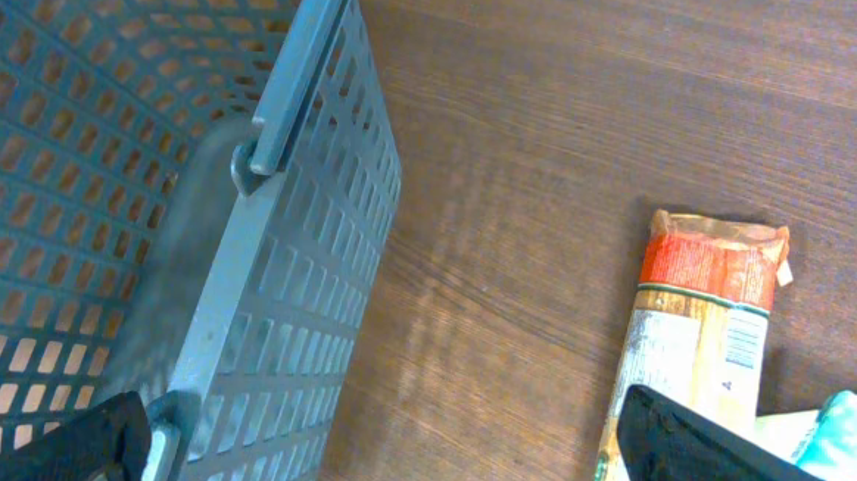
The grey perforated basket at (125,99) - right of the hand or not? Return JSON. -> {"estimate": false}
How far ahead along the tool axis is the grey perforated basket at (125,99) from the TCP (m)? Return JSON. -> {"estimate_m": 0.338}
